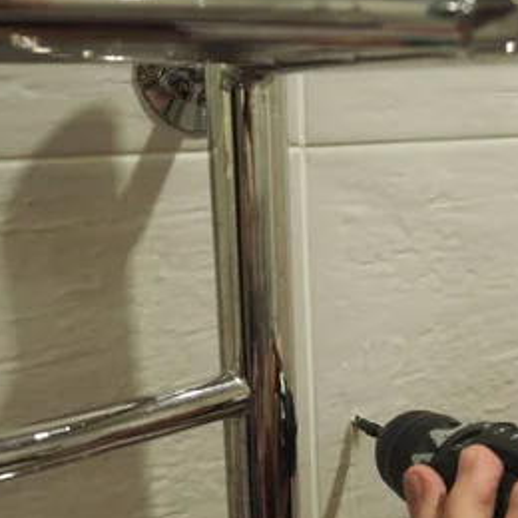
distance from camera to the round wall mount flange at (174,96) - 21.9 inches
